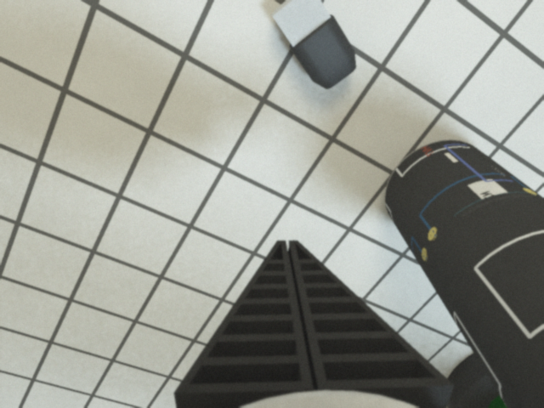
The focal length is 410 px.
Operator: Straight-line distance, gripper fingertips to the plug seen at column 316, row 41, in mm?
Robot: Approximately 82 mm
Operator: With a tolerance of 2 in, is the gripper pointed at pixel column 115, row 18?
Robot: Nope
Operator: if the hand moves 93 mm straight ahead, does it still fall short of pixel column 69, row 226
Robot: Nope
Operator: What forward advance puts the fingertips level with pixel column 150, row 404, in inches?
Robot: Approximately 2.8 in
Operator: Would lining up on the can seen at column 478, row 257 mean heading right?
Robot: Yep
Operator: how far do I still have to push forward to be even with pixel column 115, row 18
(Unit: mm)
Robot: Approximately 70 mm
